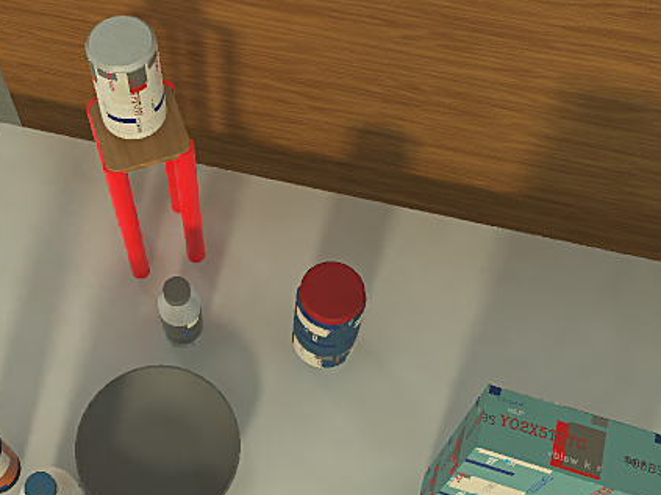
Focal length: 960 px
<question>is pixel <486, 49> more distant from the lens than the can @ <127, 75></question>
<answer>yes</answer>
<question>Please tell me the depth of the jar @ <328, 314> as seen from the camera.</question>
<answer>100.0 centimeters</answer>
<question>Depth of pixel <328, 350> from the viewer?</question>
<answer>107.2 centimeters</answer>
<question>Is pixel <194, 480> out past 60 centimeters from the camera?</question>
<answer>yes</answer>
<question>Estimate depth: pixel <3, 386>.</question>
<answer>109.1 centimeters</answer>
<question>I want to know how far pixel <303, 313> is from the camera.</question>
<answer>101.8 centimeters</answer>
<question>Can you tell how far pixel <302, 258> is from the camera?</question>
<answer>119.1 centimeters</answer>
